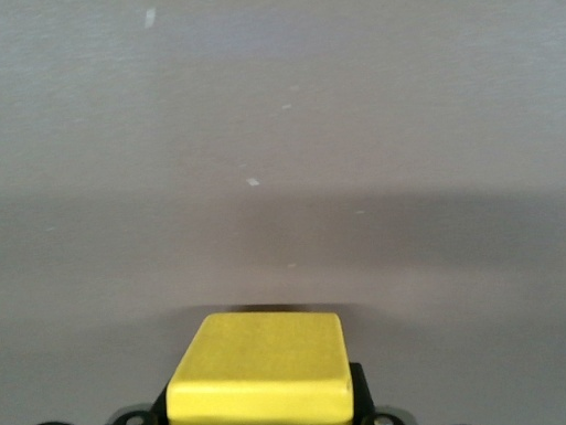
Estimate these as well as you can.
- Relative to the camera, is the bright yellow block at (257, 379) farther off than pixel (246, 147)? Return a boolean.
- false
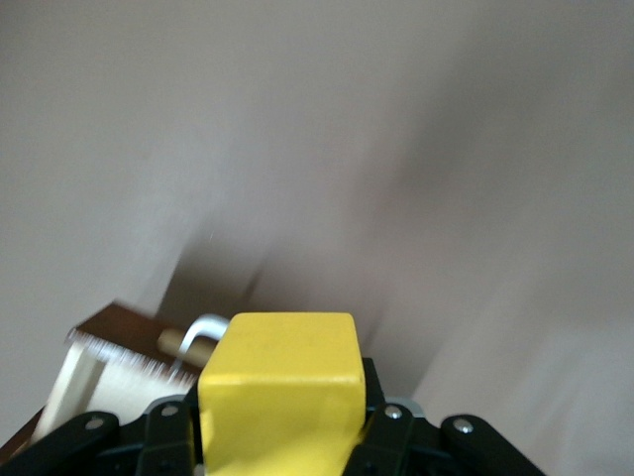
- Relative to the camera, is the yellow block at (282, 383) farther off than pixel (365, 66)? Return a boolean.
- false
